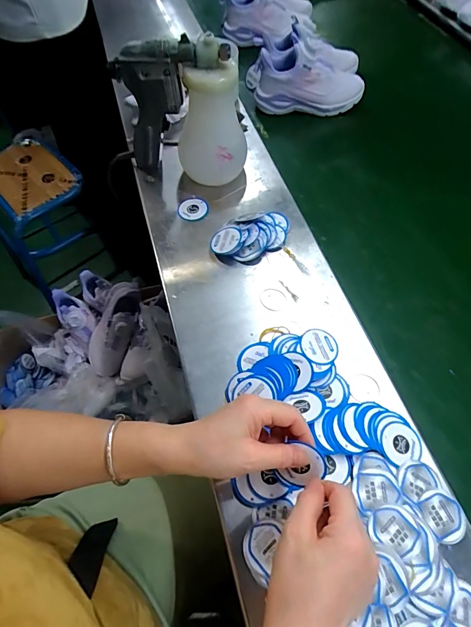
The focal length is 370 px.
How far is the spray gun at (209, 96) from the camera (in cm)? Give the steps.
Opposite edges: (206, 32), (206, 186)
Actual size ≈ 23.2 cm
Size in pixels = 186 − 32 = 154 px
Depth = focal length × actual size / size in pixels = 370 × 23.2 / 154 = 55.7 cm
